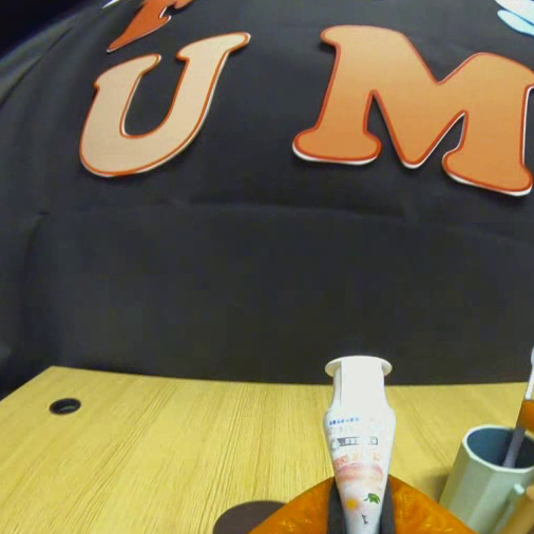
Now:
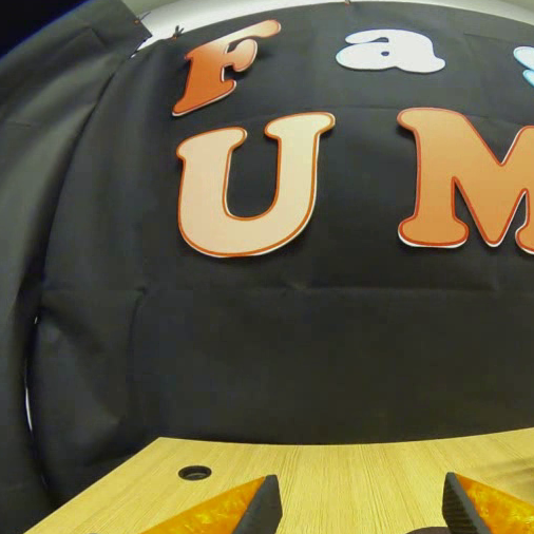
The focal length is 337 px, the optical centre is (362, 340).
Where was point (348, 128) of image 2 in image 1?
[266, 46]
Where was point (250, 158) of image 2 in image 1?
[157, 80]
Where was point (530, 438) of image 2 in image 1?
[438, 396]
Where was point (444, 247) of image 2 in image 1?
[348, 163]
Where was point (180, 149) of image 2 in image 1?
[99, 79]
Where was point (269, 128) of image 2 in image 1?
[182, 50]
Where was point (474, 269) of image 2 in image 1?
[385, 193]
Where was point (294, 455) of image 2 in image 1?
[170, 390]
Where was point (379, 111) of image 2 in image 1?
[307, 30]
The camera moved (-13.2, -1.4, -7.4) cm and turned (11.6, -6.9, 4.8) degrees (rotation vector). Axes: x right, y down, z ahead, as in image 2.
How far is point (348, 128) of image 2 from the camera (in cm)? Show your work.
In image 1: (266, 46)
Lens distortion: too large to triangulate
Estimated depth ≈ 51.4 cm
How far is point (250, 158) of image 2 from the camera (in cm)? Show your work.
In image 1: (157, 80)
Lens distortion: too large to triangulate
Estimated depth ≈ 51.9 cm
